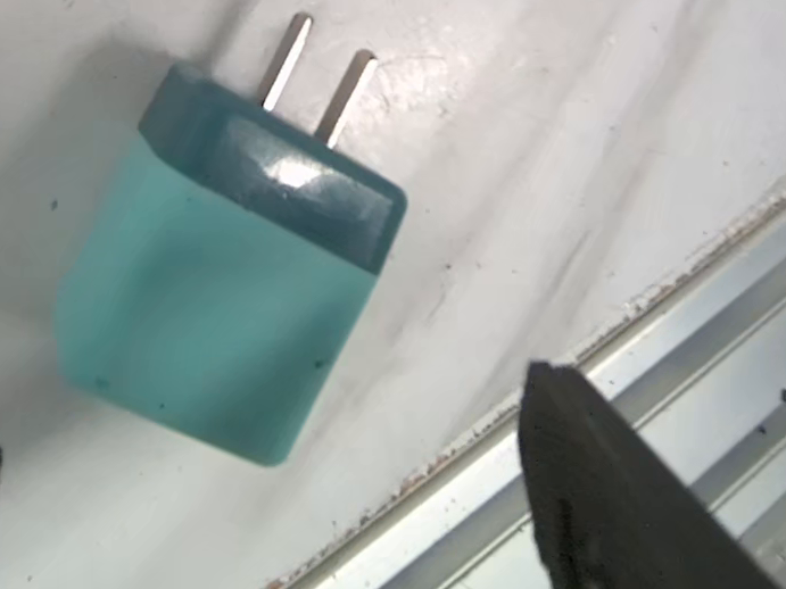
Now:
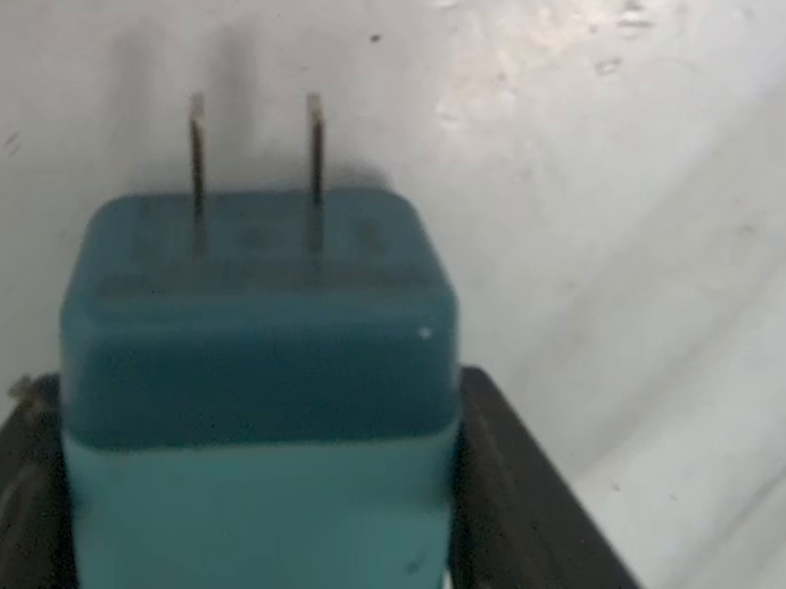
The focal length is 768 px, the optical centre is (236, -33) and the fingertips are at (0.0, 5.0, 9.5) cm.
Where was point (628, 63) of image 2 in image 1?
out of view
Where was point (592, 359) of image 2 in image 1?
[460, 167]
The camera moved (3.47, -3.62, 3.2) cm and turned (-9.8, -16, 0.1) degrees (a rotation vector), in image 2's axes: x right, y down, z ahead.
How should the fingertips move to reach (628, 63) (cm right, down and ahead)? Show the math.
Match in image 1: out of view, so can't triangulate
Estimated depth ≈ 9.3 cm
Right of the camera = (x − centre x) × depth ÷ focal length = (628 − 236) × 9.3 ÷ 768 = 4.7 cm
Down from the camera = (y − centre y) × depth ÷ focal length = (63 − (-33)) × 9.3 ÷ 768 = 1.2 cm
From the fingertips = (right, down, depth) − fingertips = (4.7, 1.2, 9.3) − (0.0, 5.0, 9.5) = (4.7, -3.8, -0.2) cm
Would closing now pinch that exact spot? no
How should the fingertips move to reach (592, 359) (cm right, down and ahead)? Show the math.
Match in image 1: (460, 167)
Lens distortion: small
With the camera's turn undone = (460, 167) rotated by (9.8, 16, -0.1) degrees = (709, 47)
Shift in y = 47 − 359 = -312 px
Pixels from centre = 47 − (-33) = 80 px
Depth = (focal length × move down − pixels from centre × move ahead) ÷ shift = (768 × (-3.62) − 80 × 3.2) ÷ (-312) = (-2780.16 − 256) ÷ (-312) = -3036.16 ÷ (-312) = 9.7 cm
Right of the camera ≈ 4.5 cm
Down from the camera ≈ 4.7 cm
From the fingertips = (right, down, depth) − fingertips = (4.5, 4.7, 9.7) − (0.0, 5.0, 9.5) = (4.5, -0.3, 0.2) cm
Would closing now pinch that exact spot? maybe
